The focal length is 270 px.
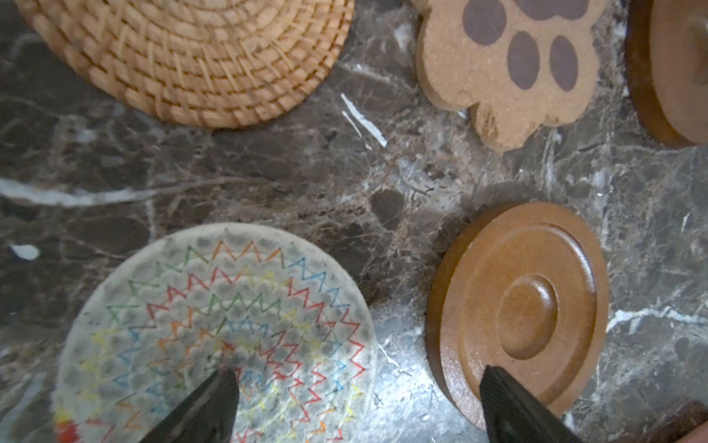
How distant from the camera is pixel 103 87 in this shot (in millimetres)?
87

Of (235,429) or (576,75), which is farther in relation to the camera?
(576,75)

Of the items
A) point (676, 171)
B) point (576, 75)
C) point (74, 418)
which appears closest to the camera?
point (74, 418)

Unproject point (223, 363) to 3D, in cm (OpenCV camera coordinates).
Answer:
(-4.6, 4.7, 9.6)

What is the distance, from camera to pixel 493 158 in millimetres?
134

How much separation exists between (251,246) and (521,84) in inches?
5.43

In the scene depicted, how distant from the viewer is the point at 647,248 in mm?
170

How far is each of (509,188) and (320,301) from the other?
0.353 ft

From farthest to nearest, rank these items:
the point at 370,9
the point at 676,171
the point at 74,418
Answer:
the point at 676,171
the point at 370,9
the point at 74,418

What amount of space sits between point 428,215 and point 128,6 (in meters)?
0.125

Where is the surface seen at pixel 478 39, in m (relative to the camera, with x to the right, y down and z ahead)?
(0.055, -0.075, 0.121)

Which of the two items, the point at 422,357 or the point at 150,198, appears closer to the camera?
the point at 150,198

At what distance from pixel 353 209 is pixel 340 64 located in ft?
0.179

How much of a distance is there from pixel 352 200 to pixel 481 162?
68 millimetres

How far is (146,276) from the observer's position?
0.089 metres

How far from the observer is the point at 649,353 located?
0.176 m

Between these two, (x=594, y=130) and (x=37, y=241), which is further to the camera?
(x=594, y=130)

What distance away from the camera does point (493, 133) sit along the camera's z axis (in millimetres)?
126

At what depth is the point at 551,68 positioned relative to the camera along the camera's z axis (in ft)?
0.437

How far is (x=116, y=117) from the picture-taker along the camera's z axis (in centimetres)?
9.1

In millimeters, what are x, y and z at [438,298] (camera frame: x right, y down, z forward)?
(37, 32, 119)

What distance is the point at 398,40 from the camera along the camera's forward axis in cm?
11.8

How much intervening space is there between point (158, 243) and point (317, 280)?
0.176 feet
